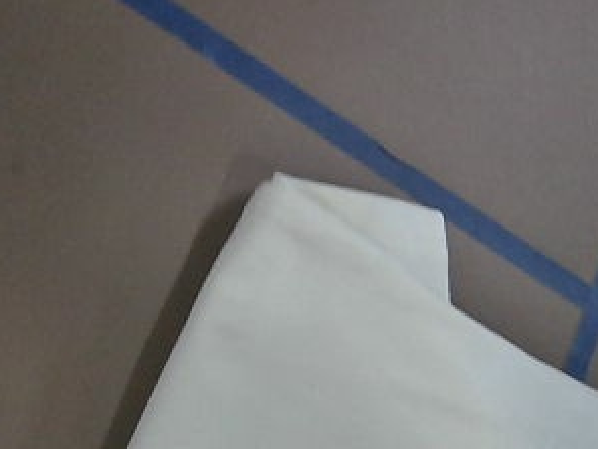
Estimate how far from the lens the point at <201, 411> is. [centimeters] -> 27.7 centimeters.
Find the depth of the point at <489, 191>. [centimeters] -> 33.8 centimeters.
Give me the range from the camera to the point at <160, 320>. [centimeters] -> 28.4 centimeters.
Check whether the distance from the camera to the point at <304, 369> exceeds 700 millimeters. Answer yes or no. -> No.
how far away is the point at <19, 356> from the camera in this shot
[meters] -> 0.267 meters.
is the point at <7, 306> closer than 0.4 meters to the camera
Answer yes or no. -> Yes.
